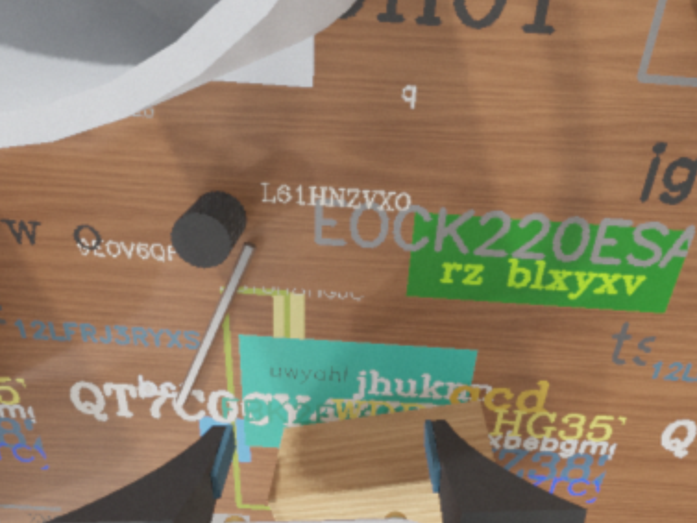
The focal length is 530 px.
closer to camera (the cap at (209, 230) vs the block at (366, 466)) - The cap
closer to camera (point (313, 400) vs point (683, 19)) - Point (683, 19)
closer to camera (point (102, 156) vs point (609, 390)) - Point (102, 156)
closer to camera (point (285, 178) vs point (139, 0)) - Point (139, 0)
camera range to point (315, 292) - 0.186 metres
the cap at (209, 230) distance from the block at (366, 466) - 0.099 metres
